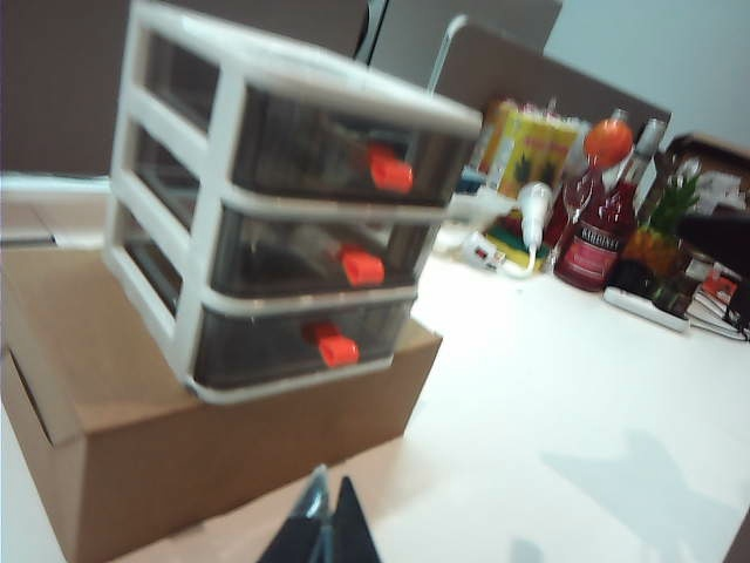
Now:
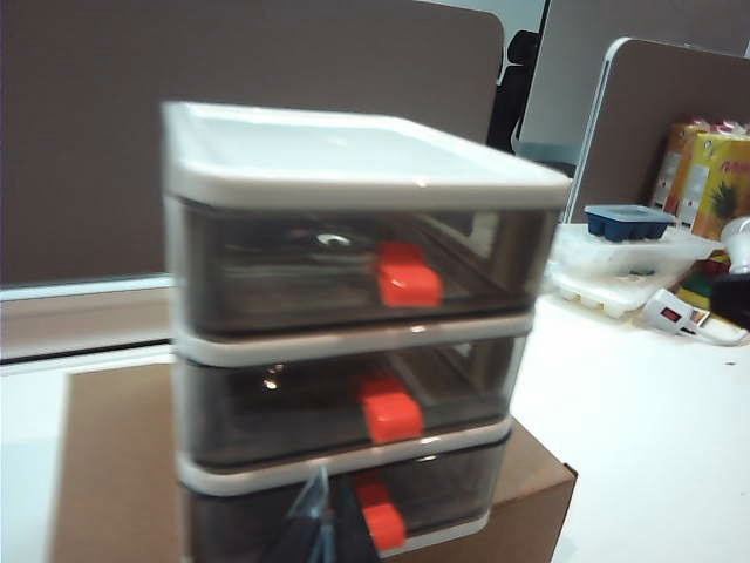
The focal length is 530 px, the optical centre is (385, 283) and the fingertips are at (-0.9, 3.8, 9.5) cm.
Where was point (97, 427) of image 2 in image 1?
[48, 293]
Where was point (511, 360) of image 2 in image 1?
[423, 246]
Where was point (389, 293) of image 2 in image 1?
[376, 176]
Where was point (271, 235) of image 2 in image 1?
[298, 122]
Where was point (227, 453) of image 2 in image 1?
[242, 286]
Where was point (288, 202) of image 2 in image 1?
[318, 100]
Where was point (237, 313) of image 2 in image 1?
[273, 176]
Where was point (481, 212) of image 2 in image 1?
[415, 132]
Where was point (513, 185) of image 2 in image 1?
[438, 115]
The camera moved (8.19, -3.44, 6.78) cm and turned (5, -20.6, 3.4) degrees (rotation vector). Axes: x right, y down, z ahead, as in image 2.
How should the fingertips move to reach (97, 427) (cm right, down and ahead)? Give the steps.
Same point in image 1: (48, 293)
Lens distortion: small
Corrected for the turn = (48, 293) rotated by (-5, 20.6, -3.4) degrees = (275, 347)
Parallax in x = 275 − 97 = 178 px
Pixels from centre = 275 − 385 = -110 px
Depth = (focal length × move right − pixels from centre × move ahead) ÷ parallax = (530 × 8.19 − (-110) × 6.78) ÷ 178 = (4340.7 − (-745.8)) ÷ 178 = 5086.5 ÷ 178 = 28.6 cm
Right of the camera ≈ -15.3 cm
Down from the camera ≈ 7.7 cm
From the fingertips = (right, down, depth) − fingertips = (-15.3, 7.7, 28.6) − (-0.9, 3.8, 9.5) = (-14.4, 3.9, 19.1) cm
If I closed now, would that point be between the fingertips? no
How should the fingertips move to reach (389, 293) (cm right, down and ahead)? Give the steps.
Same point in image 1: (376, 176)
Lens distortion: small
Corrected for the turn = (376, 176) rotated by (-5, 20.6, -3.4) degrees = (567, 214)
Parallax in x = 567 − 389 = 178 px
Pixels from centre = 567 − 385 = 182 px
Depth = (focal length × move right − pixels from centre × move ahead) ÷ parallax = (530 × 8.19 − 182 × 6.78) ÷ 178 = (4340.7 − 1233.96) ÷ 178 = 3106.74 ÷ 178 = 17.5 cm
Right of the camera = (x − centre x) × depth ÷ focal length = (389 − 385) × 17.5 ÷ 530 = 0.1 cm
Down from the camera = (y − centre y) × depth ÷ focal length = (293 − 283) × 17.5 ÷ 530 = 0.3 cm
From the fingertips = (right, down, depth) − fingertips = (0.1, 0.3, 17.5) − (-0.9, 3.8, 9.5) = (1.0, -3.5, 8.0) cm
If I closed now, would that point be between the fingertips? no
